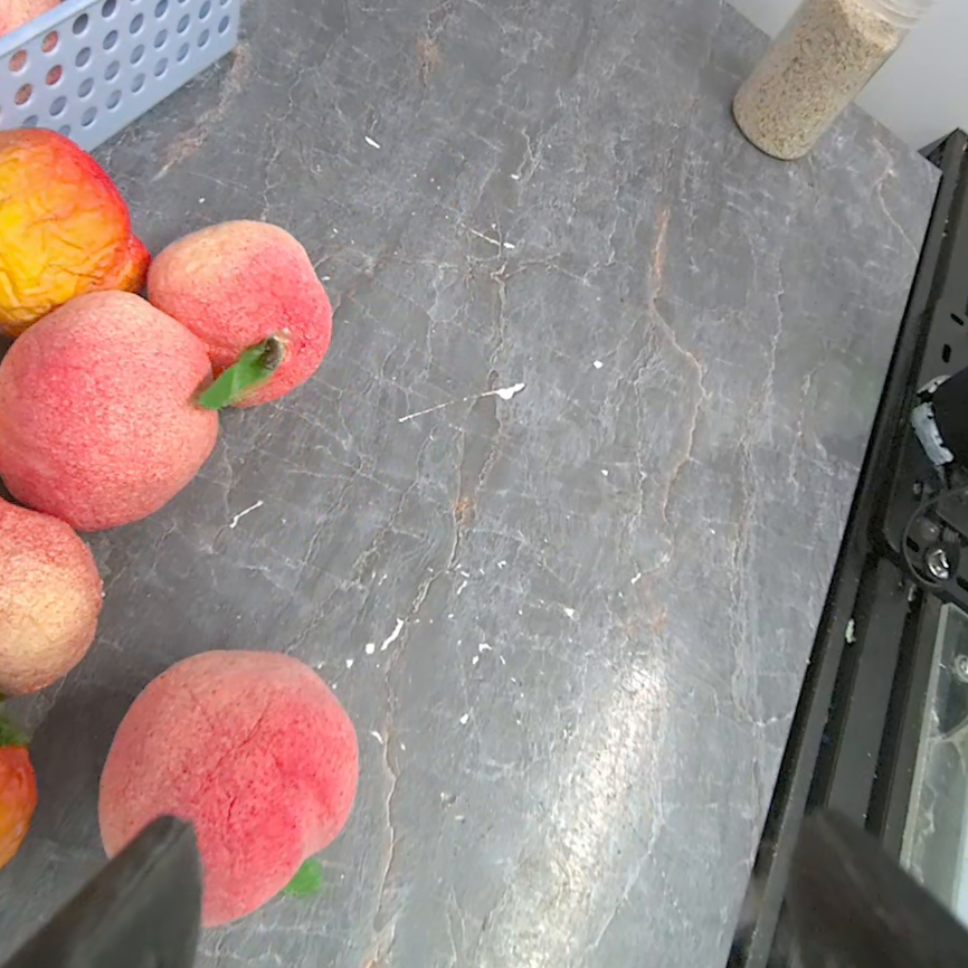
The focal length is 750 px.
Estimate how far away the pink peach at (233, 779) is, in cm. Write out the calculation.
Real size ≈ 6.7 cm
Edges: (132, 704), (325, 847)
Apparent size = √((325 - 132)² + (847 - 704)²) = 240 px
Distance = focal length × real size / apparent size = 750 × 6.7 / 240 = 20.9 cm
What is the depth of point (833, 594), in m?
0.39
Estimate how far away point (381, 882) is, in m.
0.26
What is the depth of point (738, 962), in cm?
29.4
